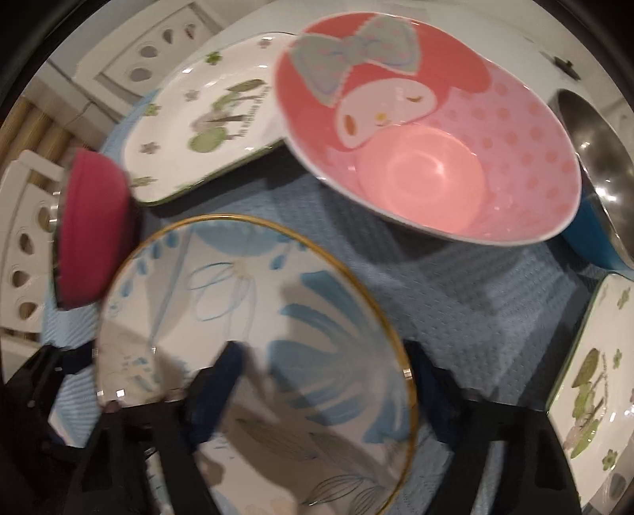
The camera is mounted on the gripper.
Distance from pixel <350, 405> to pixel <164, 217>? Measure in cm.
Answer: 14.9cm
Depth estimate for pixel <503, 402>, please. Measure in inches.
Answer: 3.1in
